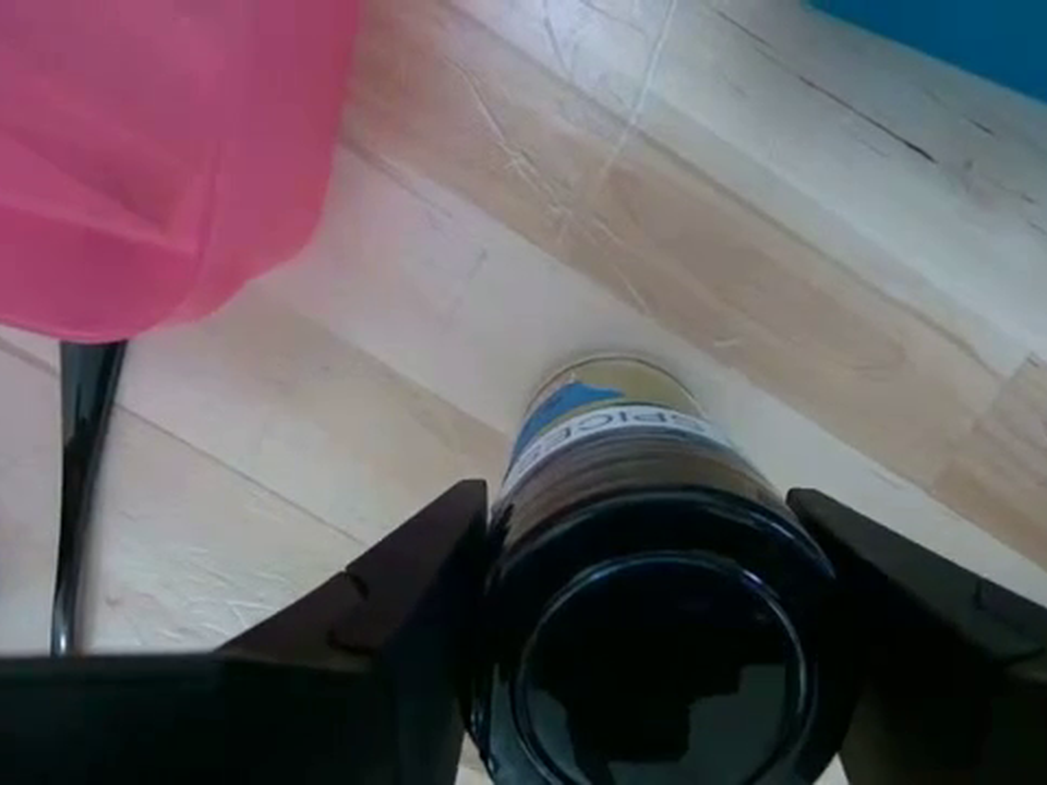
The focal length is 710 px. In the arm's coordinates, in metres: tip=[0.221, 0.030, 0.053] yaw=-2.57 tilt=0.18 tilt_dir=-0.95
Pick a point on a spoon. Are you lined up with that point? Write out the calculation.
Spoon: pixel (83, 472)
Spot straight below the gripper: (643, 518)
Offset right in the image ≈ -0.135 m
Offset up in the image ≈ -0.013 m (measured parallel to the ground, though from here the point appears above the landing spot)
Image right, in the arm's axes = (cos(yaw), sin(yaw)) = (cos(-2.57), sin(-2.57)) = (-0.841, -0.541)
Image up, in the arm's axes = (-sin(yaw), cos(yaw)) = (0.541, -0.841)
Move = offset right × image right + offset up × image up = -0.135 × (-0.841, -0.541) + (-0.013) × (0.541, -0.841) = (0.107, 0.084) m
Goal = tip + move = (0.221, 0.030) + (0.107, 0.084) = (0.328, 0.114) m
Length of the move = √(0.107² + 0.084²) = 0.136 m
Lined up (within 0.02 m)? 0.136 ≥ 0.02, so no
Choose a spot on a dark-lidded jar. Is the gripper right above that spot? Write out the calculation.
Dark-lidded jar: pixel (627, 513)
Spot straight below the gripper: (643, 518)
Offset right in the image ≈ -0.005 m
Offset up in the image ≈ 0.013 m
Image right, in the arm's axes = (cos(yaw), sin(yaw)) = (cos(-2.57), sin(-2.57)) = (-0.841, -0.541)
Image up, in the arm's axes = (-sin(yaw), cos(yaw)) = (0.541, -0.841)
Move = offset right × image right + offset up × image up = -0.005 × (-0.841, -0.541) + 0.013 × (0.541, -0.841) = (0.011, -0.008) m
Goal = tip + move = (0.221, 0.030) + (0.011, -0.008) = (0.232, 0.022) m
Length of the move = √(0.011² + (-0.008)²) = 0.014 m
Lined up (within 0.02 m)? 0.014 < 0.02, so yes
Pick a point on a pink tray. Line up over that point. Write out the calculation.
Pink tray: pixel (94, 151)
Spot straight below the gripper: (643, 518)
Offset right in the image ≈ -0.123 m
Offset up in the image ≈ 0.065 m
Image right, in the arm's axes = (cos(yaw), sin(yaw)) = (cos(-2.57), sin(-2.57)) = (-0.841, -0.541)
Image up, in the arm's axes = (-sin(yaw), cos(yaw)) = (0.541, -0.841)
Move = offset right × image right + offset up × image up = -0.123 × (-0.841, -0.541) + 0.065 × (0.541, -0.841) = (0.139, 0.012) m
Goal = tip + move = (0.221, 0.030) + (0.139, 0.012) = (0.360, 0.042) m
Length of the move = √(0.139² + 0.012²) = 0.140 m
Lined up already (within 0.02 m)? 0.140 ≥ 0.02, so no
